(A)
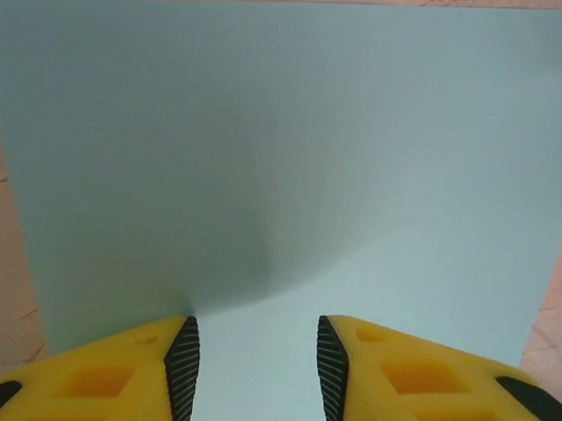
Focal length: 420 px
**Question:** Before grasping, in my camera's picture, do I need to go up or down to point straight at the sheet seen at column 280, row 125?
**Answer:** Nudge it up.

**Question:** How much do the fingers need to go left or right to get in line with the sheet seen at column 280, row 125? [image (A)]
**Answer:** Roughly 0.5 cm to the right for the sheet seen at column 280, row 125.

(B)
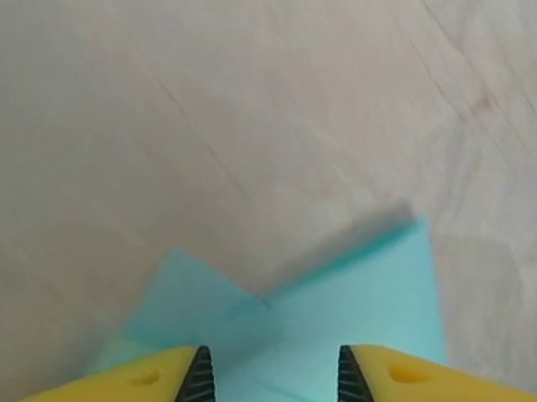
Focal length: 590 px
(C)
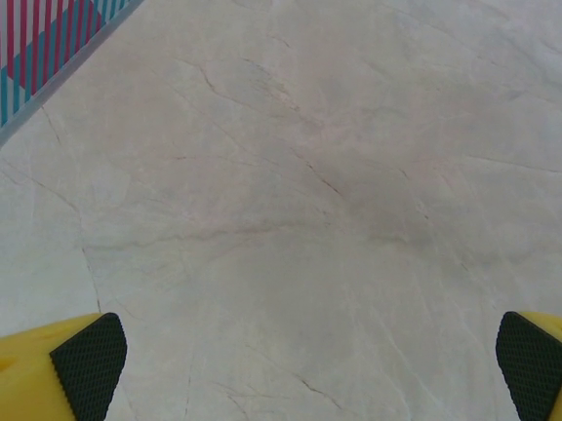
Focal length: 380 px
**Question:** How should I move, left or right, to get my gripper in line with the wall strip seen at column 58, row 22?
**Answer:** Going by the photo, left.

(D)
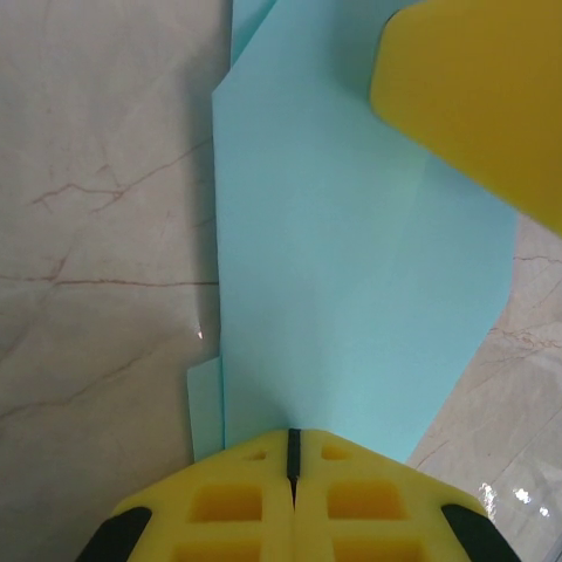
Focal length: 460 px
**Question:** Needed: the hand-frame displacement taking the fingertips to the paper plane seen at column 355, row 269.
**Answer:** 1.3 cm to the right, 3.3 cm up and 1.9 cm forward to reach the paper plane seen at column 355, row 269.

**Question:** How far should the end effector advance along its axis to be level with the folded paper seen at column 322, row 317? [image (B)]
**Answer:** Estimated 1.7 cm.

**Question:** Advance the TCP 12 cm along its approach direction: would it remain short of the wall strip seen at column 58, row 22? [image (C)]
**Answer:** yes

